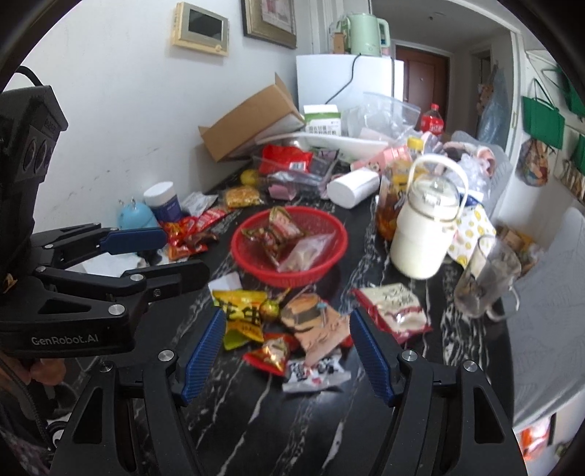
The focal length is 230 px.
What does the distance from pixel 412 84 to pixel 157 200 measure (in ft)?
12.902

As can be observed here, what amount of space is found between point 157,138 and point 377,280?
561 millimetres

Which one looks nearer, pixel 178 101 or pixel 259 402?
pixel 259 402

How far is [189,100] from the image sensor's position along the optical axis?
18.46 inches

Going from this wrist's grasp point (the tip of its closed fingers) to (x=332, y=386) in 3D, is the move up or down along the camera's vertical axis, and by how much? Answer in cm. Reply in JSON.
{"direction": "down", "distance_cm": 12.1}

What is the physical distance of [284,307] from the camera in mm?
315

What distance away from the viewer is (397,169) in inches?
13.12

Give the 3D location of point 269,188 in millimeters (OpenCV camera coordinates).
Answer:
(-45, -151, 536)

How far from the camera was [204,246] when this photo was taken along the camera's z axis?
42.5 centimetres

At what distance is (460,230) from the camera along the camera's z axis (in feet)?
1.147

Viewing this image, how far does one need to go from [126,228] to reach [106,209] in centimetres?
7.4

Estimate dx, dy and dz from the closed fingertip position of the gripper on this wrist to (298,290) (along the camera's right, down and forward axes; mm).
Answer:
(15, 25, 209)

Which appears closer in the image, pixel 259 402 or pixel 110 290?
pixel 110 290

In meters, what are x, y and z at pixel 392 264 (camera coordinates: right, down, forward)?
(0.184, 0.025, 0.367)

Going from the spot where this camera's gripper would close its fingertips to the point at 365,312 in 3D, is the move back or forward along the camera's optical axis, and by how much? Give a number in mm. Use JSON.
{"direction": "back", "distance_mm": 19}

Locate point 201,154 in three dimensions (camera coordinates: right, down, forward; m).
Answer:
(-0.254, -0.280, 0.586)

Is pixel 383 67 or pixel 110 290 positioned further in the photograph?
pixel 383 67

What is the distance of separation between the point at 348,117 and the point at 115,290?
0.777 metres

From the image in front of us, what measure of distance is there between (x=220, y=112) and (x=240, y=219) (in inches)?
15.63

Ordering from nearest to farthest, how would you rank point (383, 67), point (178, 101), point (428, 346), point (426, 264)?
point (428, 346), point (426, 264), point (178, 101), point (383, 67)

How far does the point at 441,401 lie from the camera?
18.0 centimetres

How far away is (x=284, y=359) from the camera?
0.731ft

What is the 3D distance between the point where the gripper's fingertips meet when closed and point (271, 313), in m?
0.164

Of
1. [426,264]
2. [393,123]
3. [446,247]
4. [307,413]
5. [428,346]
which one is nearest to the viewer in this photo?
[307,413]

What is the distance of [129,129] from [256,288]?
43.5 centimetres

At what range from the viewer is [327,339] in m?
0.224

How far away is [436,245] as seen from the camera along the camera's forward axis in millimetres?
273
